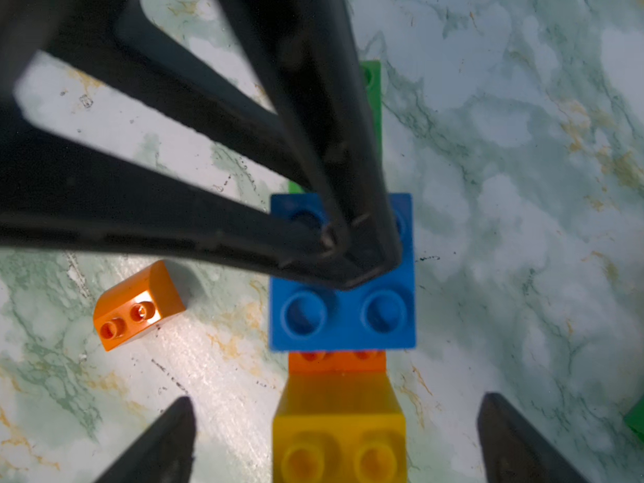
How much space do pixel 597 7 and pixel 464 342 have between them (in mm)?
221

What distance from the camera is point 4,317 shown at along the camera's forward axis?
20.4 centimetres

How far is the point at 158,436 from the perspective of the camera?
7.7 cm

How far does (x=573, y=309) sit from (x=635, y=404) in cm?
6.0

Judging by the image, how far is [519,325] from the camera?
0.206m

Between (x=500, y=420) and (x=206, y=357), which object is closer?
(x=500, y=420)

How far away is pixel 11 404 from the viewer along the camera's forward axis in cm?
20.2

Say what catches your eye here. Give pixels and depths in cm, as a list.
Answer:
- yellow brick (338, 450): 7.9 cm
- blue brick (341, 313): 7.2 cm

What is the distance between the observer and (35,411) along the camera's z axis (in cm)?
20.2

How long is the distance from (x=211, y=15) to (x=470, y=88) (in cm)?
16.9

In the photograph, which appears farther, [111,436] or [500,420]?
[111,436]

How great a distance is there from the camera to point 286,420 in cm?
8.0

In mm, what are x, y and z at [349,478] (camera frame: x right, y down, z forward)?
(6, 47, 78)

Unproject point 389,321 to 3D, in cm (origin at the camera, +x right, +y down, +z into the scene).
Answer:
(1.4, 1.5, 7.2)

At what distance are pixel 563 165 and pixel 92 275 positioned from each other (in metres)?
0.288

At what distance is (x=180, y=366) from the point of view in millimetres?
203

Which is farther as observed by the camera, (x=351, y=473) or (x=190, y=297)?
(x=190, y=297)

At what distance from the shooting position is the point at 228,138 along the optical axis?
0.078 m
